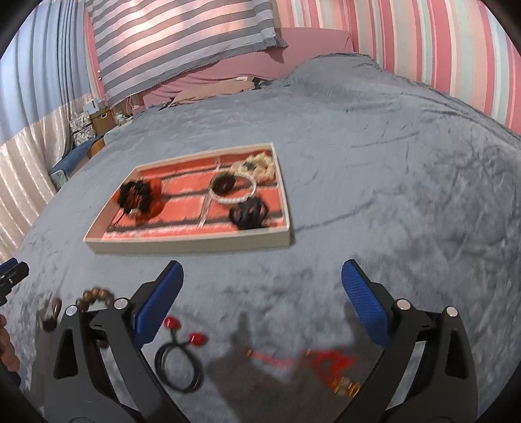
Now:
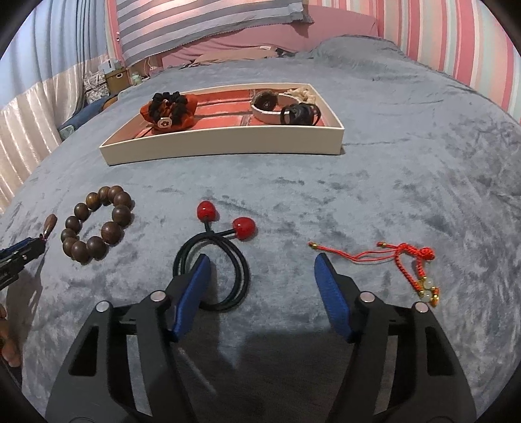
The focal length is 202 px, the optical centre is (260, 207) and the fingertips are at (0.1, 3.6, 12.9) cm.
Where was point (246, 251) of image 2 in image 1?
[199, 355]
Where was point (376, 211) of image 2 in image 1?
[310, 317]
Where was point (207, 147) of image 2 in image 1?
[170, 250]
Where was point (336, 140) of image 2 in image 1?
[283, 238]
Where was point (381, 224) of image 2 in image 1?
[312, 331]
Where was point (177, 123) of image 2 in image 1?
[146, 211]
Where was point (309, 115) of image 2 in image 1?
[255, 216]
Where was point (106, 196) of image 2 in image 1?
[99, 295]
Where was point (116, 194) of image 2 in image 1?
[105, 298]
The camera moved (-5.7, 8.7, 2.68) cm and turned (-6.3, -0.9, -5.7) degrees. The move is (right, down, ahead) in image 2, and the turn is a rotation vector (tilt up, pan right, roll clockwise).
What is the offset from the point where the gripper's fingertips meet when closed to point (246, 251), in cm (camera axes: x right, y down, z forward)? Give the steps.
In image 1: (199, 355)
Lens distortion: too large to triangulate
Depth ~ 13.4 cm
Right of the camera = (x - centre x) * depth / focal length = (246 - 260) * 13.4 / 202 = -0.9 cm
Down from the camera = (y - centre y) * depth / focal length = (251 - 207) * 13.4 / 202 = 2.9 cm
Offset = (right, down, depth) - fingertips = (-0.9, 2.9, 13.4) - (0.1, 3.6, 12.9) = (-1.0, -0.7, 0.5) cm
Between the fingers? maybe
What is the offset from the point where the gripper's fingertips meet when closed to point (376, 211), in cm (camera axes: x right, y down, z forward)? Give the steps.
In image 1: (310, 317)
Lens distortion: too large to triangulate
Depth ~ 14.9 cm
Right of the camera ~ 9.7 cm
Down from the camera ~ 0.4 cm
Offset = (right, down, depth) - fingertips = (9.7, 0.4, 14.9) - (0.1, 3.6, 12.9) = (9.6, -3.2, 2.0) cm
Between the fingers? no
